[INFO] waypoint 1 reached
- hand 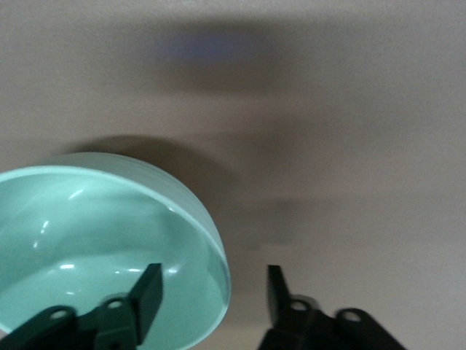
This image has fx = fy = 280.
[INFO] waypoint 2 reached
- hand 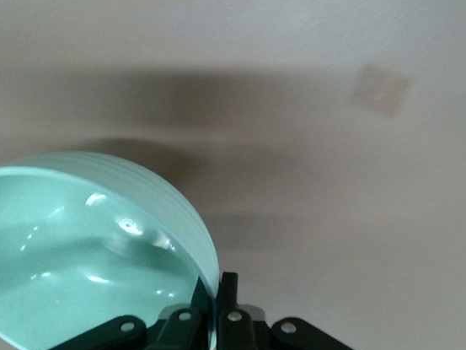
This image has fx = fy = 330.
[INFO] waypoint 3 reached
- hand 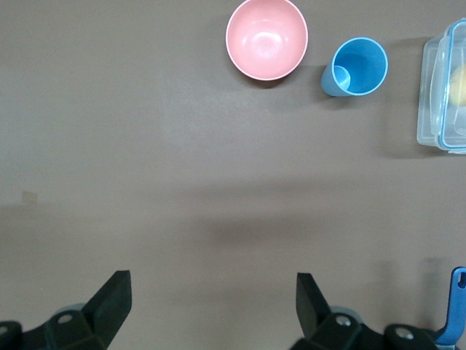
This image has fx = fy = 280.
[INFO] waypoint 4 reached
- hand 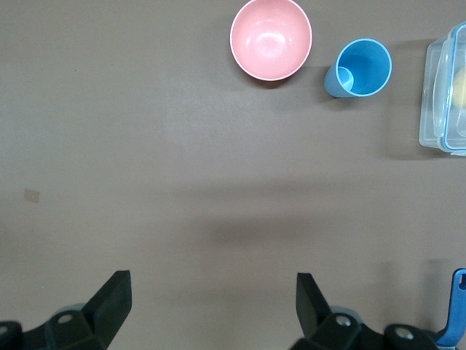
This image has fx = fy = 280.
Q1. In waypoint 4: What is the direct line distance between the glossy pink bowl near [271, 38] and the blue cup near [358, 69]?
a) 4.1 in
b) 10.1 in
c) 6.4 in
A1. c

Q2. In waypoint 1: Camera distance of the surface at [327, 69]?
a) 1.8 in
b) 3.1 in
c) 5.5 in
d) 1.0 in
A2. c

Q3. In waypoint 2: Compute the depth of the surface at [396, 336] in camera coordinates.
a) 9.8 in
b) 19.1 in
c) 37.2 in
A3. a

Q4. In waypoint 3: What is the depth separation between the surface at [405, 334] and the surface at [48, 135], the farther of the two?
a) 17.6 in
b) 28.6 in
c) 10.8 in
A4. a

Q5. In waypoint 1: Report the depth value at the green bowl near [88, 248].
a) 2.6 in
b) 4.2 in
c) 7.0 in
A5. c

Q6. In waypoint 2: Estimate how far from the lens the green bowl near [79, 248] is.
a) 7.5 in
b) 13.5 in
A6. a

